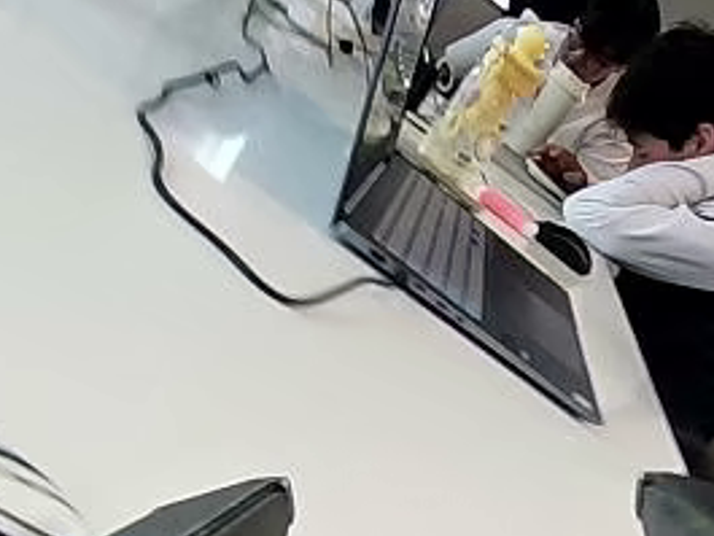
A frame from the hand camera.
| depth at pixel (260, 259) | 18.2 inches. |
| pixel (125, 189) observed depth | 17.0 inches. |
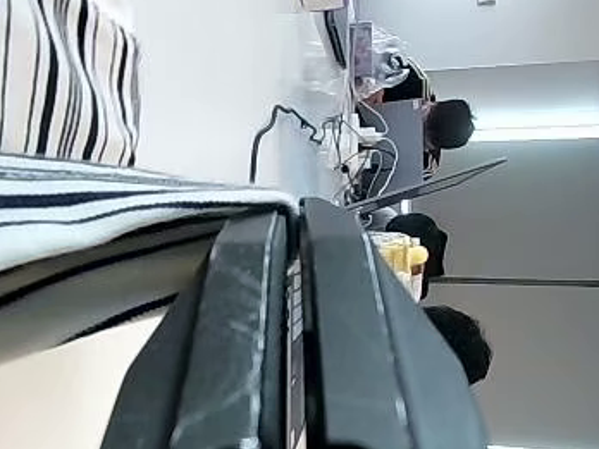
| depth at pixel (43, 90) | 6.7 inches. |
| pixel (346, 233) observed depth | 3.3 inches. |
